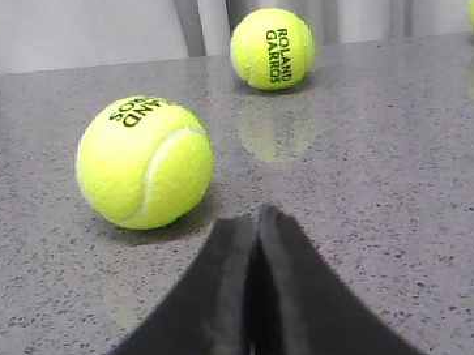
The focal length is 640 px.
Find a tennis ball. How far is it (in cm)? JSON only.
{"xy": [145, 161], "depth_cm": 30.3}
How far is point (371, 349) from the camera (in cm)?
7.3
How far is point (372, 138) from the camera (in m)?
0.422
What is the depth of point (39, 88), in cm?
60.6
